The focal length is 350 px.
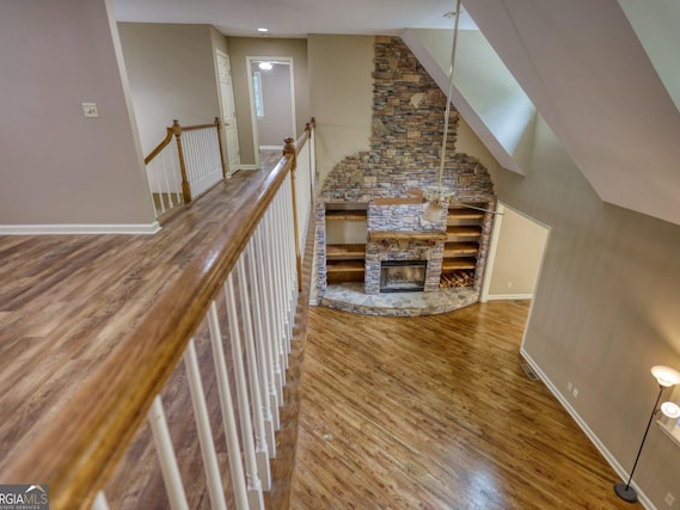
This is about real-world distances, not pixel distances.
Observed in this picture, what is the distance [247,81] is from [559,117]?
225 inches

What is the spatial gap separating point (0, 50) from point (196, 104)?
9.40ft

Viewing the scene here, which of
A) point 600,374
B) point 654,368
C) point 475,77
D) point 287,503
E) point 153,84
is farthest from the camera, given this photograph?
point 153,84

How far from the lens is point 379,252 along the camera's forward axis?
274 inches

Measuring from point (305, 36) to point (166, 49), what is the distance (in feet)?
7.69

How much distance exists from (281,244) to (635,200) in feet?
11.7

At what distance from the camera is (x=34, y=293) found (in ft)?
8.76

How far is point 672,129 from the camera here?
202cm

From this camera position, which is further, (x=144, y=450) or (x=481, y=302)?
(x=481, y=302)

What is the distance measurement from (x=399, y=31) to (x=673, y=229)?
4.12m

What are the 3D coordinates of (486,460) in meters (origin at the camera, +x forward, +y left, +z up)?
(3.80, -1.63, -2.27)

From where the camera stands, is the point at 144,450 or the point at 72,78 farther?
the point at 72,78

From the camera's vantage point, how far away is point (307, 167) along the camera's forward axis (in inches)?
158

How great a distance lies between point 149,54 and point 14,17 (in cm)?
277

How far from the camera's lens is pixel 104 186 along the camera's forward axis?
12.2 ft

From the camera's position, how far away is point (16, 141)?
3.46 metres

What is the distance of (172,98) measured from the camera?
5.91 metres

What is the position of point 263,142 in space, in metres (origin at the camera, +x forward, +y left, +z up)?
(10.10, 2.16, 3.20)

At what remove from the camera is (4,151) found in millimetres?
3492

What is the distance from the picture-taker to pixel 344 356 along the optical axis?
216 inches

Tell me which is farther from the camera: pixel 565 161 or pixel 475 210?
pixel 475 210

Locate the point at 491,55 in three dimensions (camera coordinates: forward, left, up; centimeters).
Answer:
(470, -208, 273)

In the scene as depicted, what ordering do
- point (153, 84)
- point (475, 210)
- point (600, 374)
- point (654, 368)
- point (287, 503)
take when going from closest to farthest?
point (287, 503) < point (654, 368) < point (600, 374) < point (153, 84) < point (475, 210)
